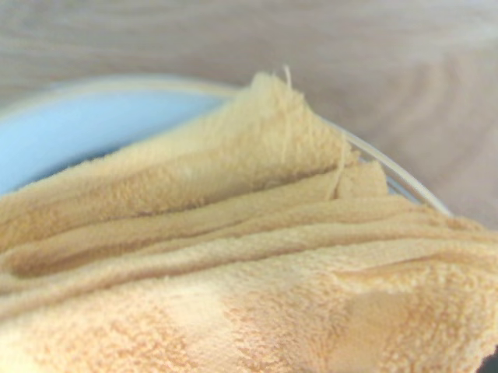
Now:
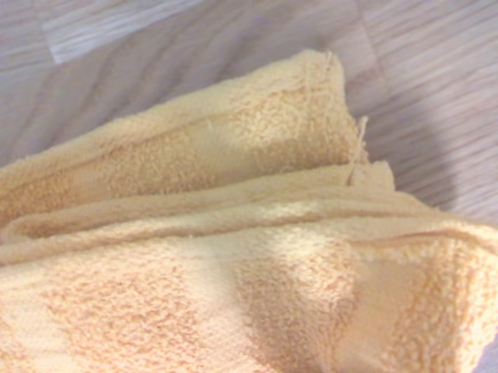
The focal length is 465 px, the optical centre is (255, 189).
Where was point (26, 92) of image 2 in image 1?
out of view
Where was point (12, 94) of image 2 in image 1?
out of view
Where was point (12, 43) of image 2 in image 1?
out of view
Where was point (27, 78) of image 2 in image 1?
out of view
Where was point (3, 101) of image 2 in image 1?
out of view
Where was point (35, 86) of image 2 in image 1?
out of view
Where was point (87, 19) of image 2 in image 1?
out of view
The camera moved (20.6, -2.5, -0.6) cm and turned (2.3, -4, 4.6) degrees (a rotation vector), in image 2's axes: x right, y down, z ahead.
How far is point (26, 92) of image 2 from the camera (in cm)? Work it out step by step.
In image 1: out of view, so can't triangulate
Depth by eye ≈ 16.8 cm
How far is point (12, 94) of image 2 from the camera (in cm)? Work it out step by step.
In image 1: out of view, so can't triangulate
Depth by eye ≈ 16.8 cm
